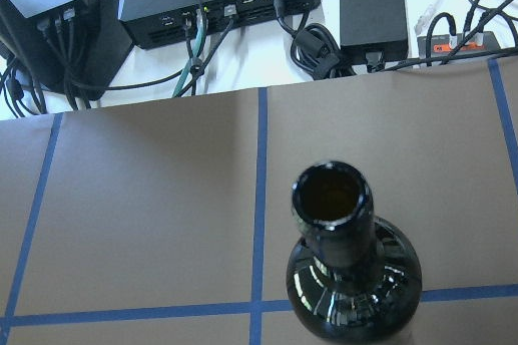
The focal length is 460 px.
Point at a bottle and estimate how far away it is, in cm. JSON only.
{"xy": [353, 268], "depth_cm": 19.6}
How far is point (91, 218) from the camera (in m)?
0.464
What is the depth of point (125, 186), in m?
0.475
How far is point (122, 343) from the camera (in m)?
0.406
